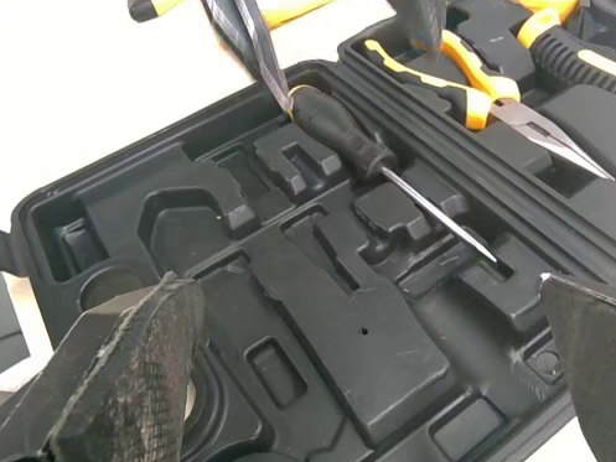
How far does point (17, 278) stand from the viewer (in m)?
0.234

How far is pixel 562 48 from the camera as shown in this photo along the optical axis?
0.265 meters

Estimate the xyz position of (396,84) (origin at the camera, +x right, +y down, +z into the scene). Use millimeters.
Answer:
(47, -79, 266)

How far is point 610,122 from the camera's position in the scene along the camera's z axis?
229mm

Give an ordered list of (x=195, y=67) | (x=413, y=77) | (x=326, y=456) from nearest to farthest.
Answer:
1. (x=326, y=456)
2. (x=413, y=77)
3. (x=195, y=67)

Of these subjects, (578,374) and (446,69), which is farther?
(446,69)

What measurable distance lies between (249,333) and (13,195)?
18.9 centimetres

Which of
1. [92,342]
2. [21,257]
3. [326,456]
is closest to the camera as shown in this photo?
[92,342]

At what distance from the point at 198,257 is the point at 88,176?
8.1cm

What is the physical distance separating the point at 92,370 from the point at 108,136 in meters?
0.292

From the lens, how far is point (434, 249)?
213 mm

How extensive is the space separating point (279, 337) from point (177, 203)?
9.8 cm

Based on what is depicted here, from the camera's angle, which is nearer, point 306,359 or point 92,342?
point 92,342

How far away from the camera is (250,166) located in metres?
0.268

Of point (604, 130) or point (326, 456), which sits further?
point (604, 130)

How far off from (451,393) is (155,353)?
13.3cm

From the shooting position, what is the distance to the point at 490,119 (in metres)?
0.250

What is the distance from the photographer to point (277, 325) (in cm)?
20.4

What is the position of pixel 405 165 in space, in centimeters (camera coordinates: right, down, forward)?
(4.9, -3.3, 24.5)

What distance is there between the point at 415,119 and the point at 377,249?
0.080 meters

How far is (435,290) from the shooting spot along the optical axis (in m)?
0.201

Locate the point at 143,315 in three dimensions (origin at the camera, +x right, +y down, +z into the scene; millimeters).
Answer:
(-24, 12, 73)

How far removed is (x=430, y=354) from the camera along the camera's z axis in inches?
7.08
